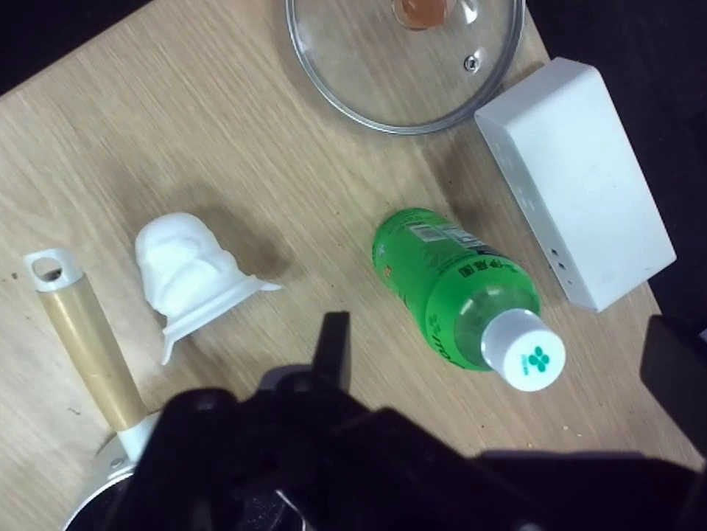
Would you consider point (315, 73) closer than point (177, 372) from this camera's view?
Yes

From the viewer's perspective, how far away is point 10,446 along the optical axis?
43.7 cm

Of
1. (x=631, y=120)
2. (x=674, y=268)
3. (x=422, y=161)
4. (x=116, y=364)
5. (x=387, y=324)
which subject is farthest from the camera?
(x=674, y=268)

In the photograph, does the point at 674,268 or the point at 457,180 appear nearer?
the point at 457,180

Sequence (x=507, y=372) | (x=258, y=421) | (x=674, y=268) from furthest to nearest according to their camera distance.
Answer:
(x=674, y=268) → (x=507, y=372) → (x=258, y=421)

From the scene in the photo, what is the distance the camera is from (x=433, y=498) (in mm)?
76

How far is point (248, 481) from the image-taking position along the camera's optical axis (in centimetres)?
11.5

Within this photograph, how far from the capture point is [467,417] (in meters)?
0.49

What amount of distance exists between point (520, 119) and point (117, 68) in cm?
27.3

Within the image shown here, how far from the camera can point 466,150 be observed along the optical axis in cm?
42.8

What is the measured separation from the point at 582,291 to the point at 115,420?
0.35 metres

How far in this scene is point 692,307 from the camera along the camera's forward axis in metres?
1.40

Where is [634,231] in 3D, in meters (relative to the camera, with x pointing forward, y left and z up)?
(0.394, -0.213, 0.026)

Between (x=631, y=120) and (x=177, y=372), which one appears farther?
(x=631, y=120)

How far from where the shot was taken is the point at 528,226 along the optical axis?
1.487 feet

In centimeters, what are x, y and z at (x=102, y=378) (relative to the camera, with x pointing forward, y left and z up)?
(34.2, 15.1, -6.9)

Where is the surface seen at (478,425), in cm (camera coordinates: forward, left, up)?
(49.8, -11.7, -15.0)

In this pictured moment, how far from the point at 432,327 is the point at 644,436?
1.253 ft

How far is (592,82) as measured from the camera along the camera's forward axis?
0.36 m

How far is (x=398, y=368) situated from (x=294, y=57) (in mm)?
263

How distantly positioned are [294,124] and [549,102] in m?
0.18

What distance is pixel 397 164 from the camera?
1.387 ft

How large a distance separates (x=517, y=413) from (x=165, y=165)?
0.37m
